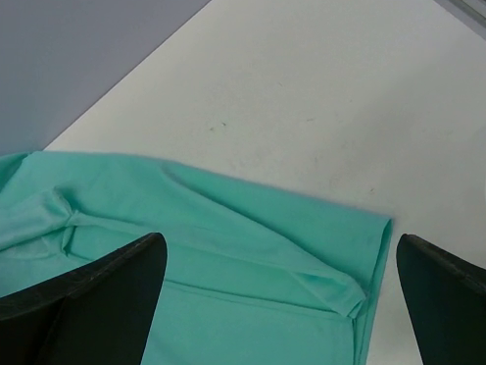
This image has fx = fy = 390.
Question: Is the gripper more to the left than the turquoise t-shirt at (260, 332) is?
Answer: Nope

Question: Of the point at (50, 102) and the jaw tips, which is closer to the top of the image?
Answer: The point at (50, 102)

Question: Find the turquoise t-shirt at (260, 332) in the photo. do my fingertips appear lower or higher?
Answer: Higher

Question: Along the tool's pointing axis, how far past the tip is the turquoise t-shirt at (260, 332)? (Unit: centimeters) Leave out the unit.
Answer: 5.0

